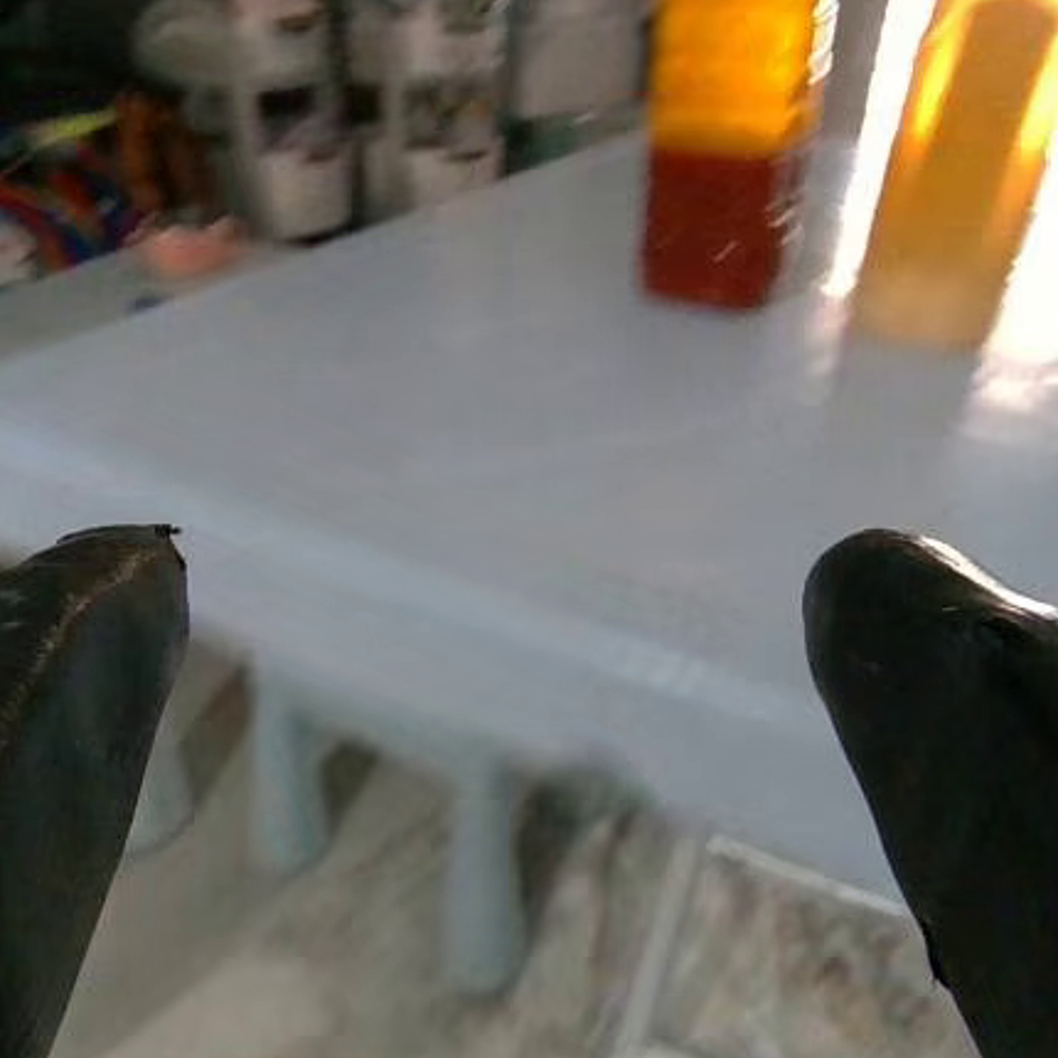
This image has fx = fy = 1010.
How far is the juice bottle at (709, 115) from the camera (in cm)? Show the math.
Physical size ≈ 5.7 cm
Opposite edges: (648, 110), (800, 124)
Apparent size = sqrt((800 - 648)^2 + (124 - 110)^2) = 153 px
Depth = focal length * physical size / apparent size = 1010 * 5.7 / 153 = 37.6 cm
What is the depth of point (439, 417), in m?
0.320
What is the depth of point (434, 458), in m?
0.293
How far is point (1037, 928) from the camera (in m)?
0.069
